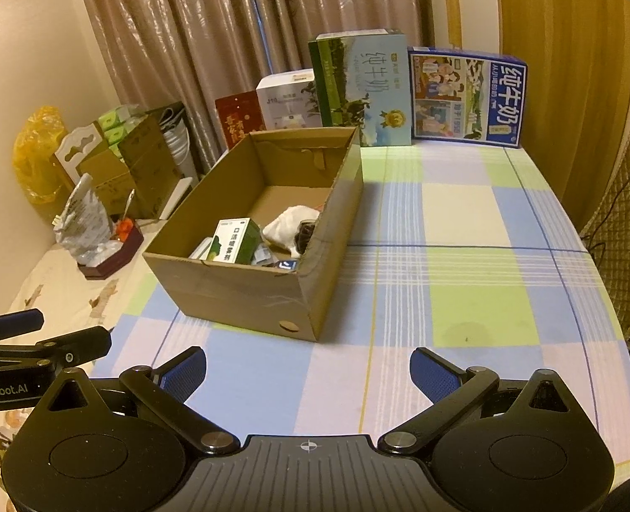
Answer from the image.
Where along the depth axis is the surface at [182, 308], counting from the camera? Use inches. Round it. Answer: approximately 16 inches
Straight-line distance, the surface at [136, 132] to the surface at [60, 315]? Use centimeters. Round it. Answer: approximately 82 centimeters
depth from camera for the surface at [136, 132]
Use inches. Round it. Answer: approximately 44 inches
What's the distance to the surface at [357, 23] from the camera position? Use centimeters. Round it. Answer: approximately 116 centimeters
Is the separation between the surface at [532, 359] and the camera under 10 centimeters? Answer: no
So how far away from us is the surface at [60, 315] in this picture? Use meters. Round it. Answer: approximately 0.89 meters
